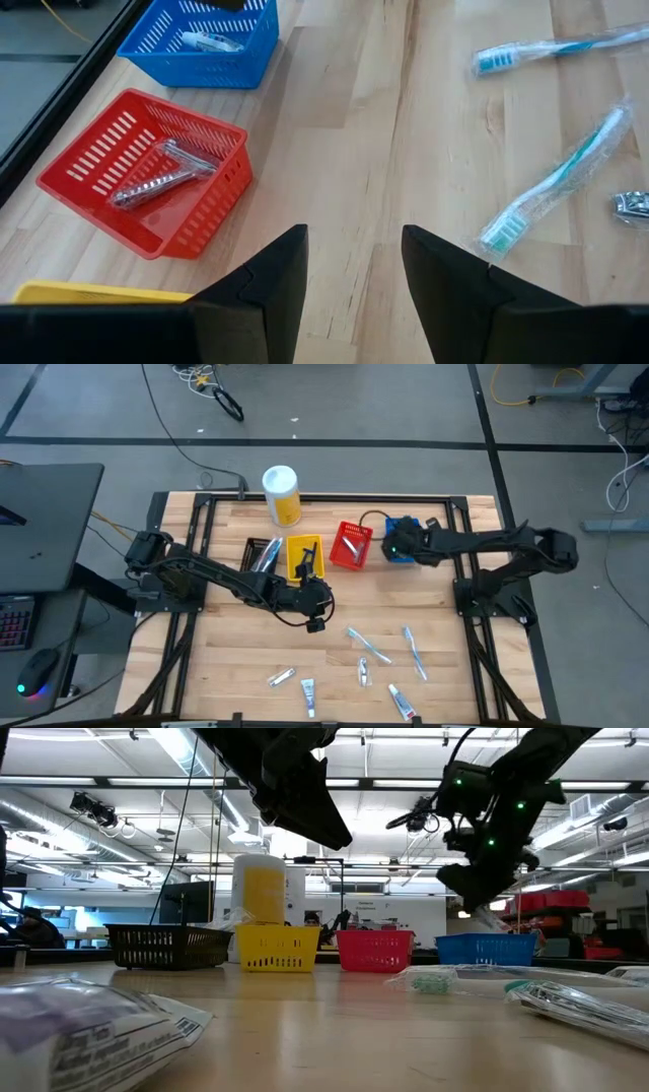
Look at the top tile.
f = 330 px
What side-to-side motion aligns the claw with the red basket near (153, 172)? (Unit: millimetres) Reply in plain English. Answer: To be in line with the red basket near (153, 172), the fingertips should slide 183 mm to the left.
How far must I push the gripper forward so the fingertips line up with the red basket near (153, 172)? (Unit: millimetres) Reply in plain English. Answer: In the pointing direction, the distance still to close between the jaws and the red basket near (153, 172) is 210 mm.
